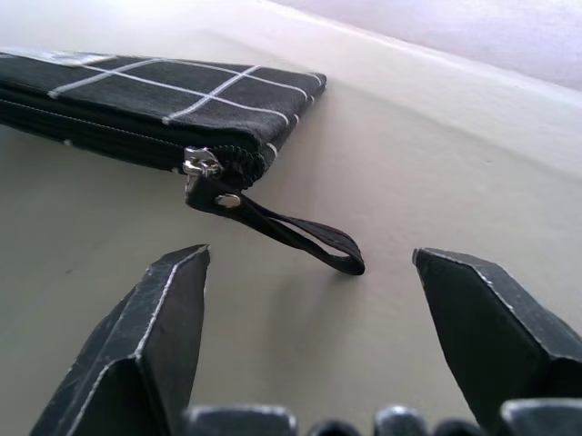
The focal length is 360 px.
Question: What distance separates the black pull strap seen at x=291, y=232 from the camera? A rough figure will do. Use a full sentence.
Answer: Seen from the camera, the black pull strap seen at x=291, y=232 lies at a depth of 11 cm.

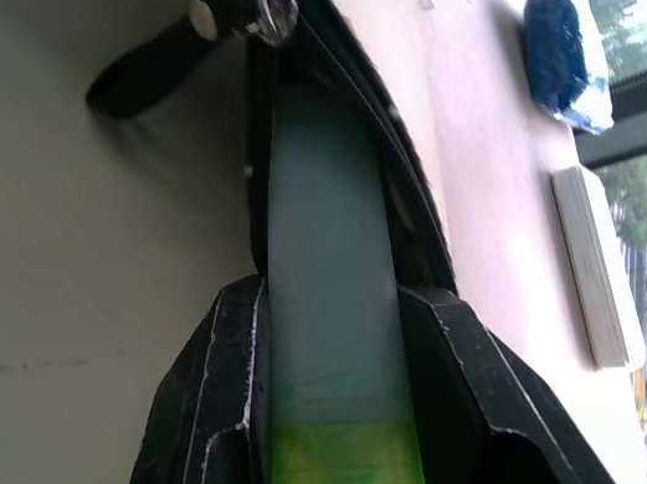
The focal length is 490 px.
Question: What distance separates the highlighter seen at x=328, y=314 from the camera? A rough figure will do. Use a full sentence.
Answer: Seen from the camera, the highlighter seen at x=328, y=314 lies at a depth of 9 cm.

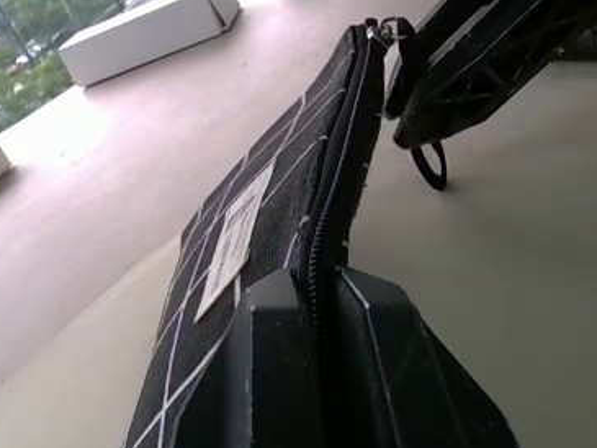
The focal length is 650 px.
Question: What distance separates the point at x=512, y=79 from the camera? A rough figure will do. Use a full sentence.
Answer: Seen from the camera, the point at x=512, y=79 lies at a depth of 20 cm.

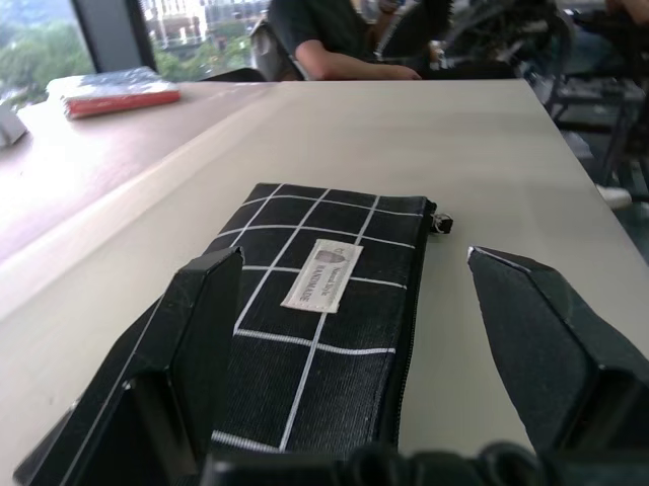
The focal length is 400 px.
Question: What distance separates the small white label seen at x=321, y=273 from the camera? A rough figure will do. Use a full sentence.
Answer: Seen from the camera, the small white label seen at x=321, y=273 lies at a depth of 20 cm.

